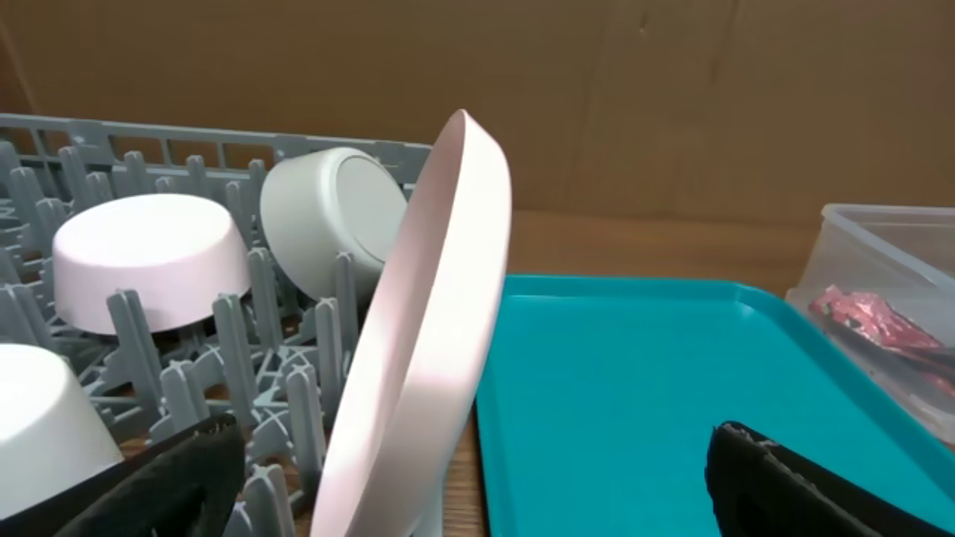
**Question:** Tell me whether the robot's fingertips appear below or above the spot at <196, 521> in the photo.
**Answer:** above

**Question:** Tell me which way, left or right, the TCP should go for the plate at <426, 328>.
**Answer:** left

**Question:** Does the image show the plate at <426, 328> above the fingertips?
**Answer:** yes

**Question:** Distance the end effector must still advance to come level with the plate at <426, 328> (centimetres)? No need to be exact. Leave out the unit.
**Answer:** 3

